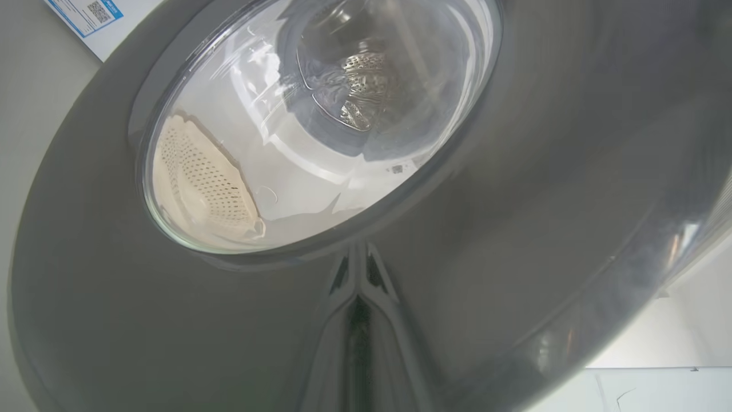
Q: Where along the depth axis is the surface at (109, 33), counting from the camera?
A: It's 40.5cm away.
